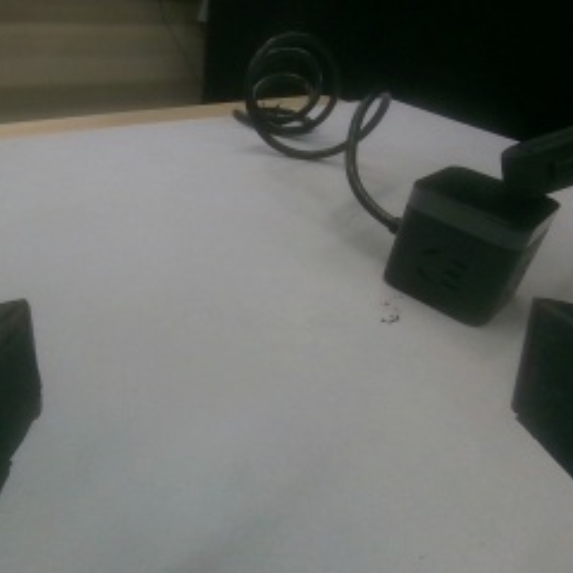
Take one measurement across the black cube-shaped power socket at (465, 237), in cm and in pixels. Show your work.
Real size ≈ 7.3 cm
Endpoints: (432, 303), (494, 180)
Apparent size = √((494 - 432)² + (303 - 180)²) = 138 px
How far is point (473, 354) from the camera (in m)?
0.241
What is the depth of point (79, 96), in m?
1.499
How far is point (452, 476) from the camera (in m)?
0.181
